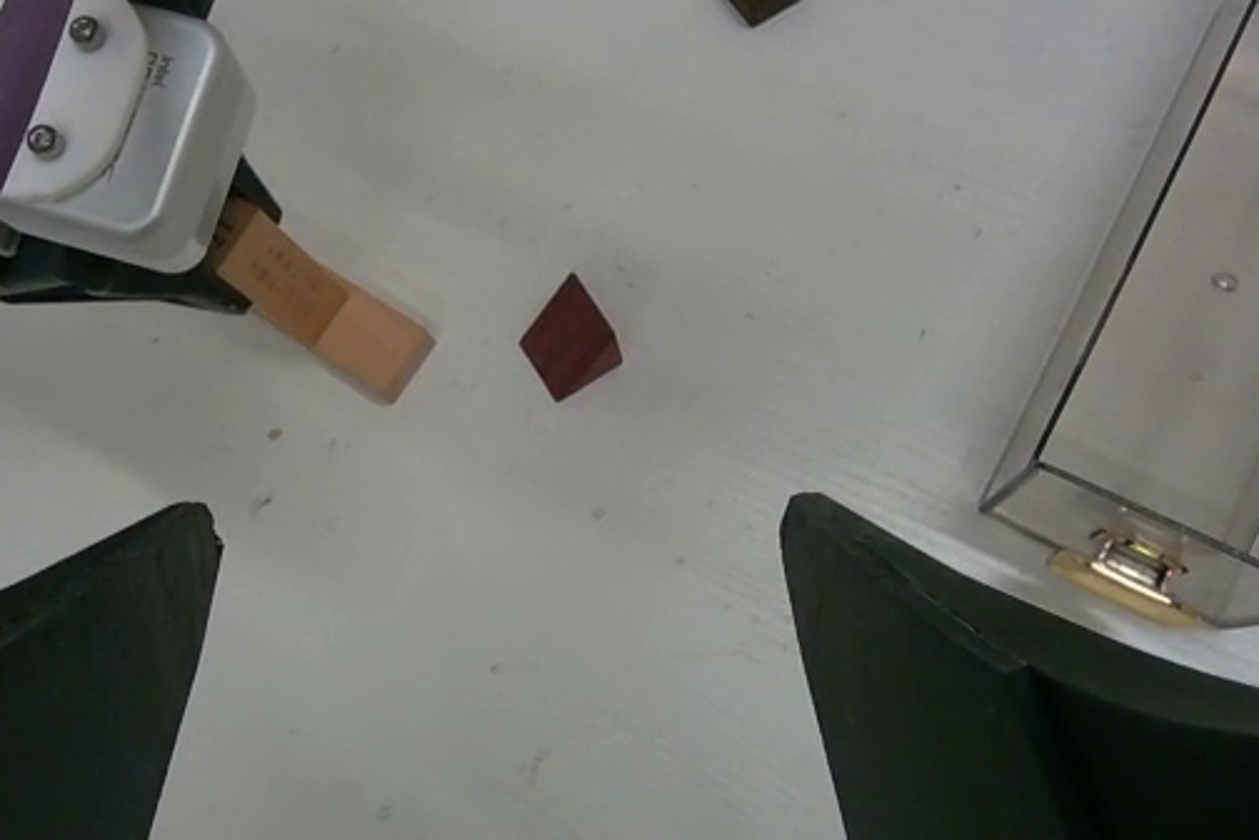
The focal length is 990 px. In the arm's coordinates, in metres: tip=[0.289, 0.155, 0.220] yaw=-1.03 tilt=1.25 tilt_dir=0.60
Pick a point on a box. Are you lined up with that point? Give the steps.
Box: pixel (1202, 286)
Going straight down, the gripper lands at: (627, 661)
Gap right in the image ≈ 0.202 m
Gap up in the image ≈ 0.115 m
Image right, in the arm's axes = (cos(yaw), sin(yaw)) = (cos(-1.03), sin(-1.03)) = (0.515, -0.857)
Image up, in the arm's axes = (-sin(yaw), cos(yaw)) = (0.857, 0.515)
Move = gap right × image right + gap up × image up = 0.202 × (0.515, -0.857) + 0.115 × (0.857, 0.515) = (0.203, -0.114) m
New position = tip + move = (0.289, 0.155) + (0.203, -0.114) = (0.492, 0.041) m
Distance to move = √(0.203² + (-0.114)²) = 0.233 m
Lined up (within 0.02 m)? 0.233 ≥ 0.02, so no
